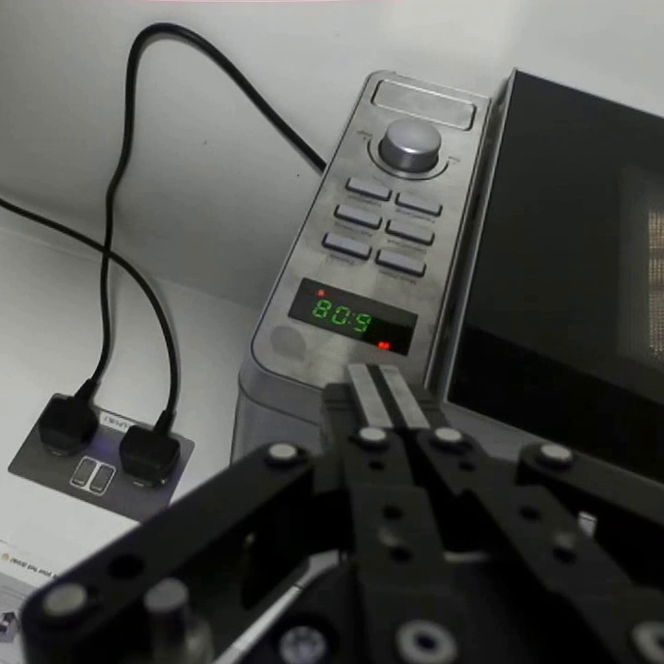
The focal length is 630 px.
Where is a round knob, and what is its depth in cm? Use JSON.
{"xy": [411, 141], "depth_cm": 34.1}
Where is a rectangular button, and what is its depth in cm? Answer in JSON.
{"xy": [391, 259], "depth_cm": 30.6}
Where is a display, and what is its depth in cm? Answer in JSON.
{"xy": [329, 307], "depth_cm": 29.2}
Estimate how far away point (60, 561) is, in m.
0.530
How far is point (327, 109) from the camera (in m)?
0.455
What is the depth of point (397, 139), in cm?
34.1
